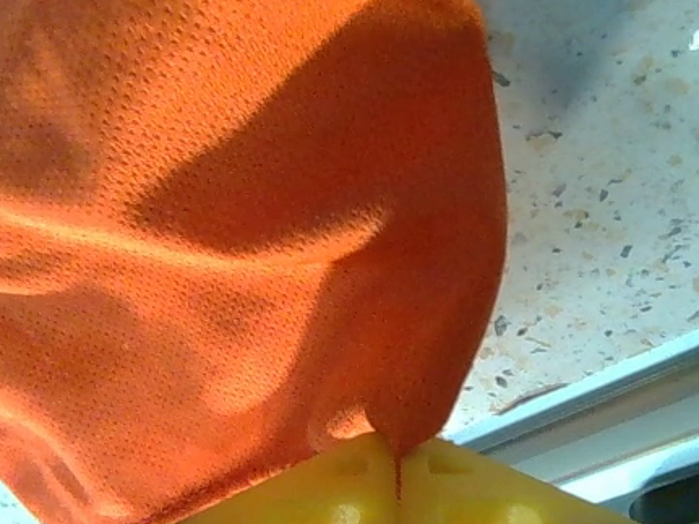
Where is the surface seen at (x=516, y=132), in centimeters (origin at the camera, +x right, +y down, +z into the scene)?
(2.5, -1.9, 9.2)

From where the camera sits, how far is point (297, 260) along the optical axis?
0.11 m

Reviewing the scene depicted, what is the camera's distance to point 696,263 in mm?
98

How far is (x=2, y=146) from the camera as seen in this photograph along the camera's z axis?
106 mm

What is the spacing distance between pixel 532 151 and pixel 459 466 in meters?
0.05

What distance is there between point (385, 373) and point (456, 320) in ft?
0.05

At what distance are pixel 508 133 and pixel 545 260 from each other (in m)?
0.02

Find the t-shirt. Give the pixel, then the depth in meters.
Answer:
(195, 163), 0.099 meters

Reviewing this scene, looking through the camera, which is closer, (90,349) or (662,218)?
(662,218)

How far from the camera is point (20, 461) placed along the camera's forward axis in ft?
0.53

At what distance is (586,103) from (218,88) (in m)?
0.05

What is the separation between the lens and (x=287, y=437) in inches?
5.17

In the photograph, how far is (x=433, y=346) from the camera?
9.8cm

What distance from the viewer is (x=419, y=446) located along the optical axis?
8.5cm

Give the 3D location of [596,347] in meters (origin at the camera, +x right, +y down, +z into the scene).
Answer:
(0.044, 0.015, 0.112)

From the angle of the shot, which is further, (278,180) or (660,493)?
(660,493)

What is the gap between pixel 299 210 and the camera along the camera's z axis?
100 millimetres
